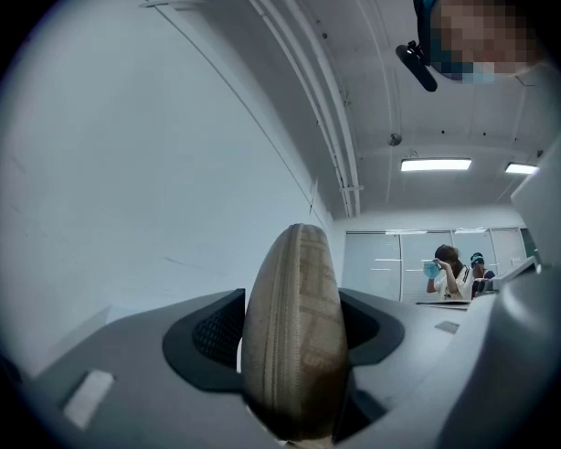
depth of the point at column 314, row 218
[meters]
The camera is 1.874 meters from the point at column 314, row 218.
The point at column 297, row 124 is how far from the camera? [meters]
About 1.554 meters.
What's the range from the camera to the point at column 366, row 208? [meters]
Maybe 2.620 meters.
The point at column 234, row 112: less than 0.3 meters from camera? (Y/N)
N
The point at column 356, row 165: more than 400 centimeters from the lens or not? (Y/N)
N
